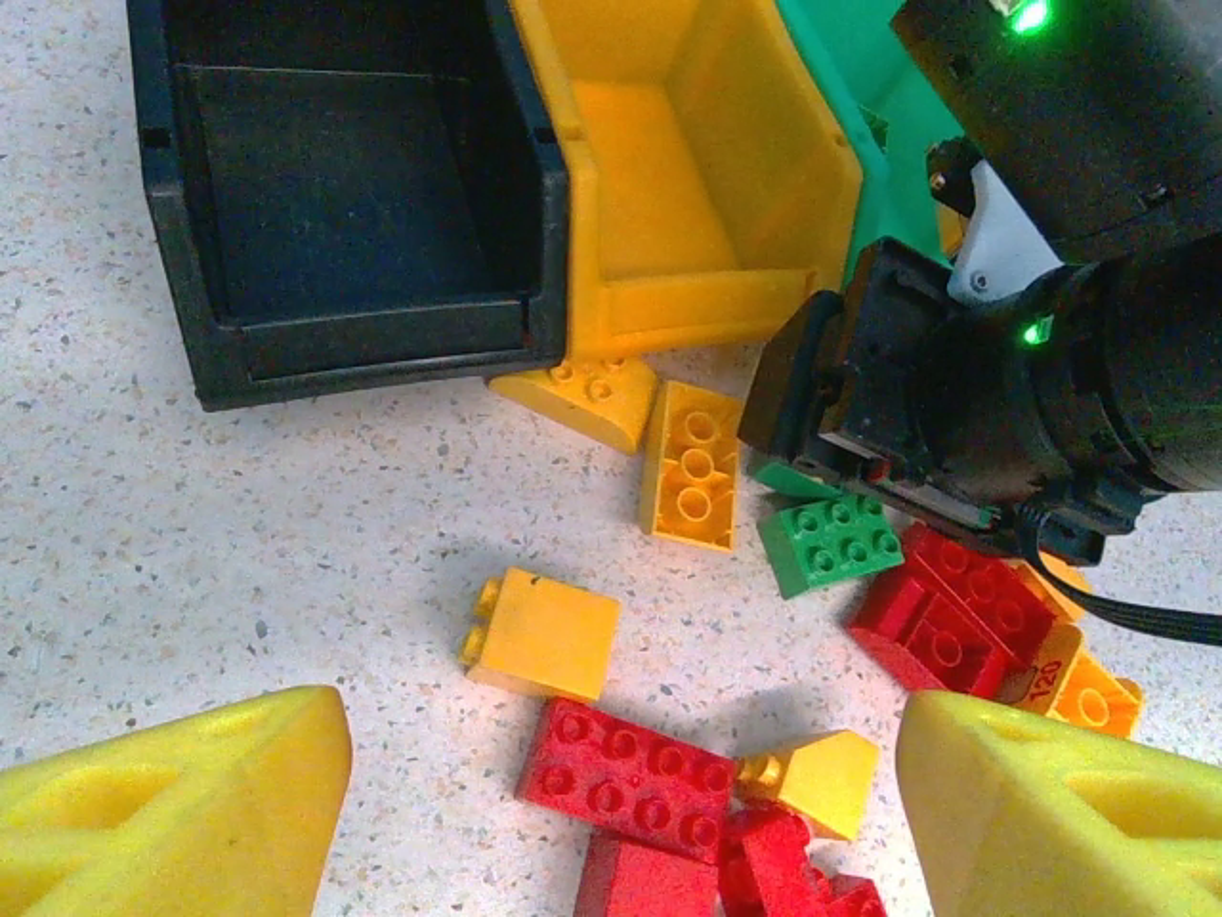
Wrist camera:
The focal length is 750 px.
Prompt: Is the yellow brick @ x=541, y=640 narrow enough to fit in a gripper that opens to 9 cm? Write 1 for yes and 0 for no.
Response: 1

Prompt: To be at the yellow brick @ x=541, y=640, must the yellow bin @ x=715, y=170 go farther from the camera or closer to it?
Response: closer

Prompt: In image coordinates, must the yellow brick @ x=541, y=640 move up or down to reach the yellow bin @ x=715, y=170?
Response: up

